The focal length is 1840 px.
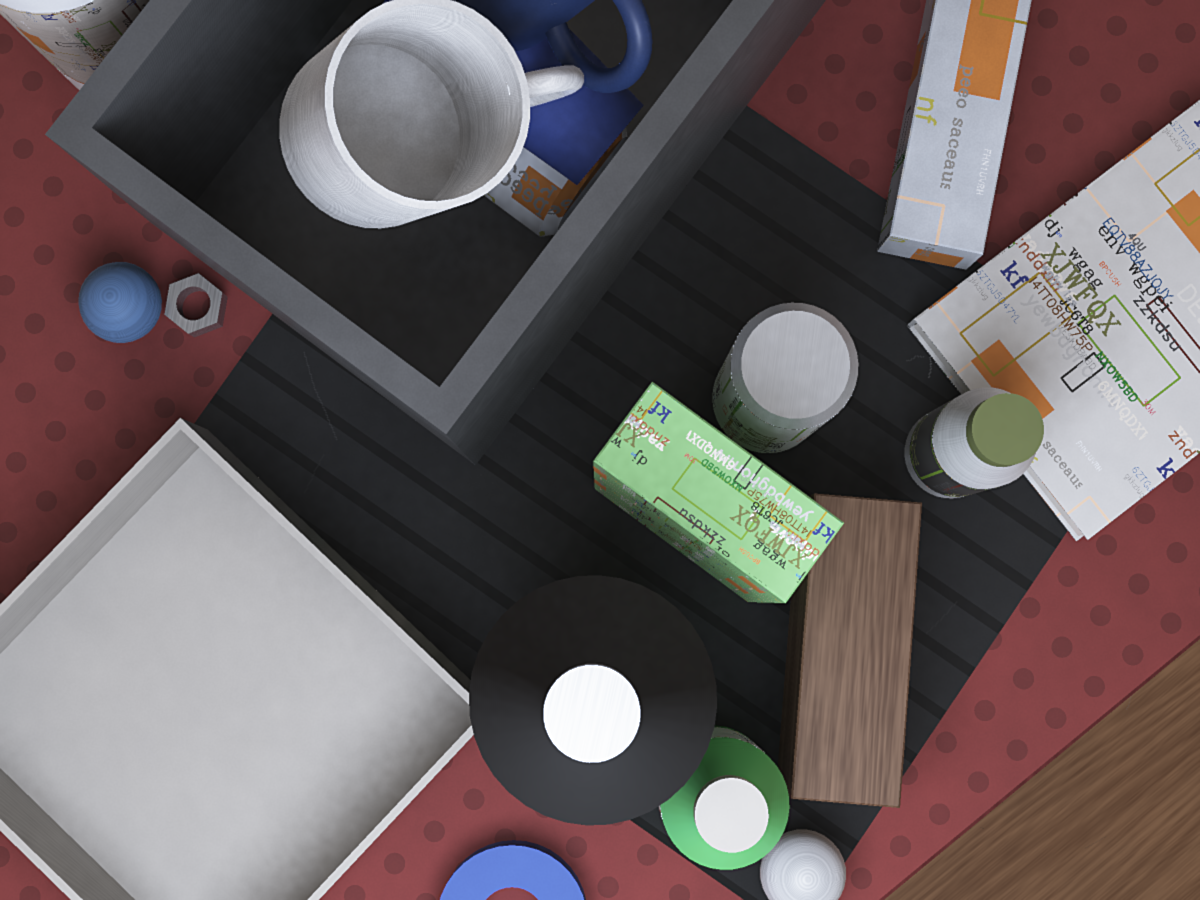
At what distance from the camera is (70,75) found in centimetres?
85.8

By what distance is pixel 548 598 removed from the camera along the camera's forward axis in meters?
0.645

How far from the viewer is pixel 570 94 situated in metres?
0.783

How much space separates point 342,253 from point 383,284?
2.5 cm

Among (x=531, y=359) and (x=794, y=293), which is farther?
(x=794, y=293)

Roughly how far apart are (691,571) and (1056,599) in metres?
0.177

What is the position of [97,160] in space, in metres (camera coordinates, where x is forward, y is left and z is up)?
(0.731, 0.199, 0.115)

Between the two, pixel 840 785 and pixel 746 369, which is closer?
pixel 746 369

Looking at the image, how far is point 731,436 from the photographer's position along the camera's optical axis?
0.878m

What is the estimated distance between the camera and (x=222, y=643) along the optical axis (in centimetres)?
88.1

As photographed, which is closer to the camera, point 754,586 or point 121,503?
point 754,586

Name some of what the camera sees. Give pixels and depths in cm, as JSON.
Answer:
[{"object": "mug", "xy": [411, 113], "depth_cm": 77.9}, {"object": "block", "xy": [852, 657], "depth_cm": 81.5}]

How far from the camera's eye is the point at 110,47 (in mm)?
806

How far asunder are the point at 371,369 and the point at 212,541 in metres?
0.203

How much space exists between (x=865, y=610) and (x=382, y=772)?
24.4 cm

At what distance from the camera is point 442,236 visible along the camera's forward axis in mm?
897

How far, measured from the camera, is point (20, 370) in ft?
2.941

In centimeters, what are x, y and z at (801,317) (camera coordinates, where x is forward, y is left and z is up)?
(76.2, -8.3, 5.5)
